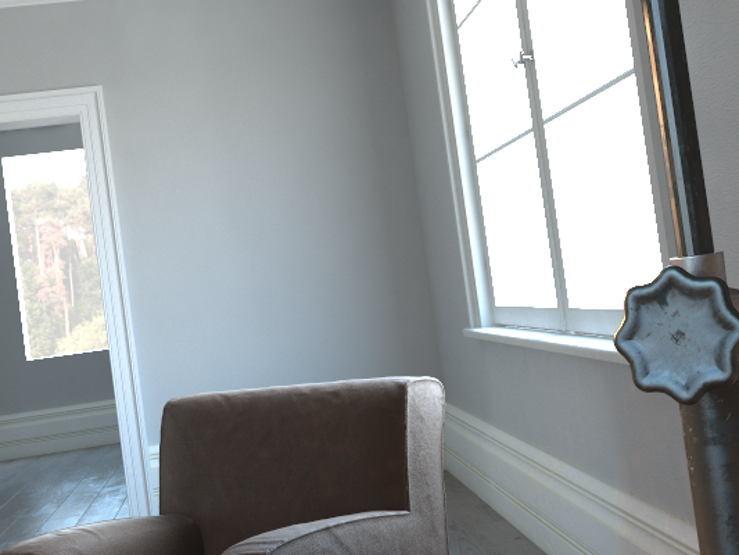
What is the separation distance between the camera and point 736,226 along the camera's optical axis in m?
2.38

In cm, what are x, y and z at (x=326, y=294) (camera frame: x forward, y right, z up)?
(646, -22, -9)

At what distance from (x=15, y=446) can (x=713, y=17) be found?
8780 millimetres

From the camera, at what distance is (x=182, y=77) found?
6404 millimetres

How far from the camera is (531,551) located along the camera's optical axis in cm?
439

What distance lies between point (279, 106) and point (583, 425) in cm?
321

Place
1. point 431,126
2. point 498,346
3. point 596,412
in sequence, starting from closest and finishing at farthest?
point 596,412 < point 498,346 < point 431,126

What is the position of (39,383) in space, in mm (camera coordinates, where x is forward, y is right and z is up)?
(10256, -2672, -856)

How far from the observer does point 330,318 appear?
21.2 feet

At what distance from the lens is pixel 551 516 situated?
4174mm

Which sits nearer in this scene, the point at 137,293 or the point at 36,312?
the point at 137,293

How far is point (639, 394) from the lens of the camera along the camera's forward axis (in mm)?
3153

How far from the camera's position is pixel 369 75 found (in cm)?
651

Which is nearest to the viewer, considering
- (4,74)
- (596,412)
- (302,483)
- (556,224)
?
(302,483)

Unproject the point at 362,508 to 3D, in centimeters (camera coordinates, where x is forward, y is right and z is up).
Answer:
(289, -1, -54)

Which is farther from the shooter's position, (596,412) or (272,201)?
(272,201)

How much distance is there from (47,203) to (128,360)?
6.68m

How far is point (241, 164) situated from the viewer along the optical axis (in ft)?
21.1

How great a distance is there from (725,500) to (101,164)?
6060 mm

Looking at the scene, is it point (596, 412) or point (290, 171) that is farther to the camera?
point (290, 171)

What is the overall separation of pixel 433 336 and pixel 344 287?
0.54 metres

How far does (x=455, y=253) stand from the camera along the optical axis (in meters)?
5.57

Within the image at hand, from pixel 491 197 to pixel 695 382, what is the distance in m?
4.67
